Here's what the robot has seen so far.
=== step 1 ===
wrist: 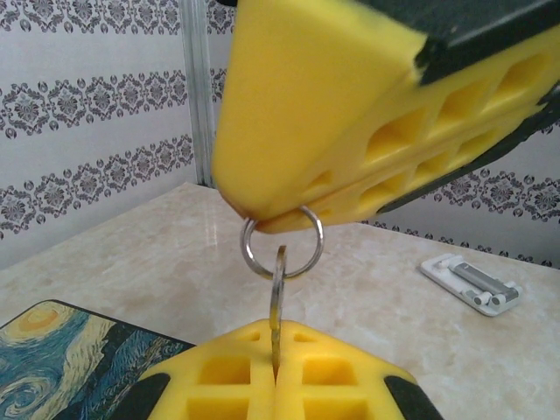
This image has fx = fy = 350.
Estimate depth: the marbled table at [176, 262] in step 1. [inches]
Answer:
19.6 inches.
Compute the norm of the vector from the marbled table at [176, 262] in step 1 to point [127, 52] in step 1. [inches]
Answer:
15.2 inches.
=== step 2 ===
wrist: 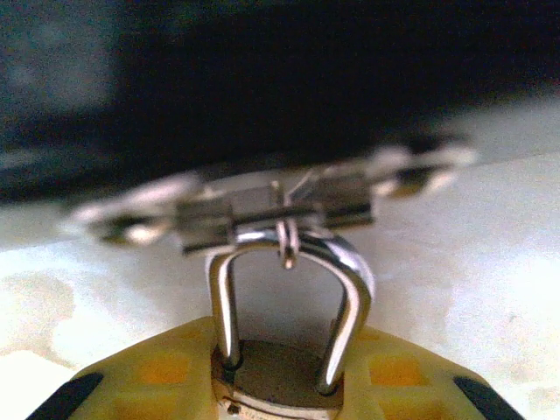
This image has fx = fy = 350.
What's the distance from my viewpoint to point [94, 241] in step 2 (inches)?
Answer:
3.9 inches.
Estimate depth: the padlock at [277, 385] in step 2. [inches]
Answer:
3.2 inches.
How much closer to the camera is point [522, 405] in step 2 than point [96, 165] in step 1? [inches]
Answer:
19.7 inches.
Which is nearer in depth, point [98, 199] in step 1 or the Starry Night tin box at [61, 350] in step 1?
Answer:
The Starry Night tin box at [61, 350] in step 1.
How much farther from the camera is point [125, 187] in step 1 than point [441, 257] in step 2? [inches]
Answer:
22.0 inches.
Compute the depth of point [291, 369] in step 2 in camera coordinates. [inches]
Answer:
3.4 inches.
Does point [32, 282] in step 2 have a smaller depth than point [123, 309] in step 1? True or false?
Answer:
True.
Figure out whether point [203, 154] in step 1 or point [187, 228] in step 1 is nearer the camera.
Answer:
Point [187, 228] in step 1.
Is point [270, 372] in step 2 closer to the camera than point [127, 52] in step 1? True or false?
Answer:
True.
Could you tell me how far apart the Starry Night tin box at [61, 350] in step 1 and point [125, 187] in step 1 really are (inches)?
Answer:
17.8 inches.
